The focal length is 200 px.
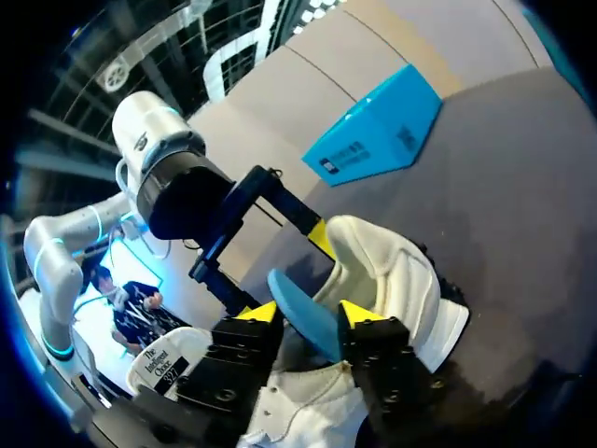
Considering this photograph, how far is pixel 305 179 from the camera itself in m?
1.774

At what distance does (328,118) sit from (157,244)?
2.049 m

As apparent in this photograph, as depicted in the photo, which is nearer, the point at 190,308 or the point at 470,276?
the point at 470,276

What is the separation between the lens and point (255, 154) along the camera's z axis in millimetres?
1568

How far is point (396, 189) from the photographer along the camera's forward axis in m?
0.320

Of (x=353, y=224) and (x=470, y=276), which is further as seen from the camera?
(x=470, y=276)

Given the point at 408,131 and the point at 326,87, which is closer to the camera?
the point at 408,131

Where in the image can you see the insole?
(312, 322)

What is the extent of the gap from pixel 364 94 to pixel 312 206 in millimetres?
1663

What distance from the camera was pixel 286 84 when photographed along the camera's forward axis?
1.507 m

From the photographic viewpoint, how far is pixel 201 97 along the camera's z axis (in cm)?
360.2

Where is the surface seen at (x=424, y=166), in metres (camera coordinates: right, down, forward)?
(0.196, -0.109, 0.288)

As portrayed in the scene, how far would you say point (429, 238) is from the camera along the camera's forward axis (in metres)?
0.197

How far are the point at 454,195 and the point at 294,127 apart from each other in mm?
1767

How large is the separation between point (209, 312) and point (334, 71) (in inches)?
105.77

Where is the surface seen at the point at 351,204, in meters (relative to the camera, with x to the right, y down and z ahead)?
(0.088, -0.055, 0.431)

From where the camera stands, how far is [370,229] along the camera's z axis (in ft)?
0.349

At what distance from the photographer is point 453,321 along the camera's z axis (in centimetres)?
10.5
